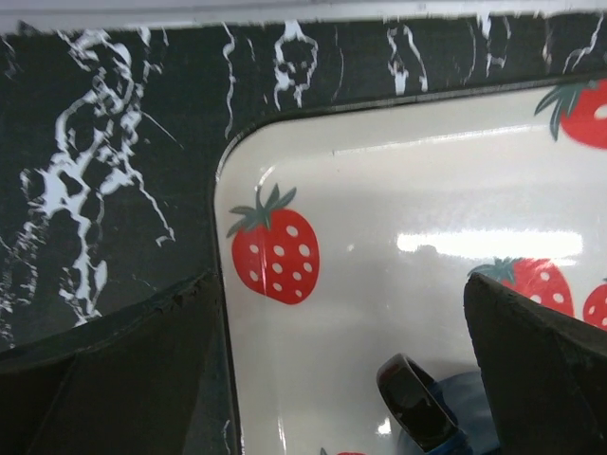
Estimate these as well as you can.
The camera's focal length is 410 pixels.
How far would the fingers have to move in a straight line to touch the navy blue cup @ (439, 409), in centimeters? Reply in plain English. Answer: The distance from the fingertips to the navy blue cup @ (439, 409) is 5.9cm.
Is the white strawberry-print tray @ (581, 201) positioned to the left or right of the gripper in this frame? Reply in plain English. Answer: From the hand's current position, the white strawberry-print tray @ (581, 201) is to the right.
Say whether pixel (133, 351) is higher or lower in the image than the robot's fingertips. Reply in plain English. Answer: Pixel (133, 351) is lower in the image.
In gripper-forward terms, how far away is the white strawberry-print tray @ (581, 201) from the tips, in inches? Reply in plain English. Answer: In the pointing direction, the distance still to close between the jaws and the white strawberry-print tray @ (581, 201) is 2.6in.
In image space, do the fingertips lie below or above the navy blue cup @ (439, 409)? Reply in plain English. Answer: The fingertips appear above the navy blue cup @ (439, 409) in the image.
